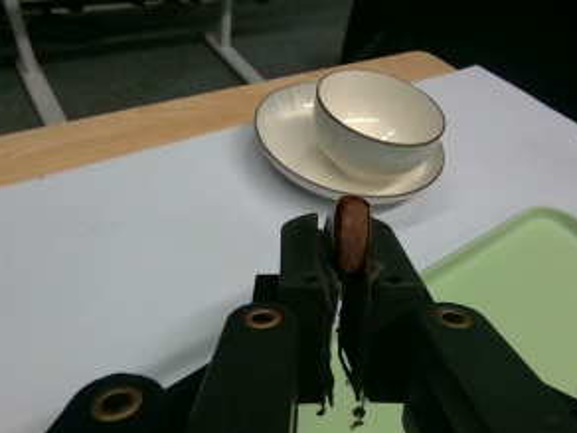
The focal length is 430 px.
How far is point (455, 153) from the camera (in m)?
0.464
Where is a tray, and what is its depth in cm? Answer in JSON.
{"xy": [566, 297], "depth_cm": 34.4}
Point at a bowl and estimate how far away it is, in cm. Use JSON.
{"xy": [378, 119], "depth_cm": 41.0}
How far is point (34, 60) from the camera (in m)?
1.455
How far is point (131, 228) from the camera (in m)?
0.320
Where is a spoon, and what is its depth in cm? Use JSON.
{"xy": [352, 232], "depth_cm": 9.2}
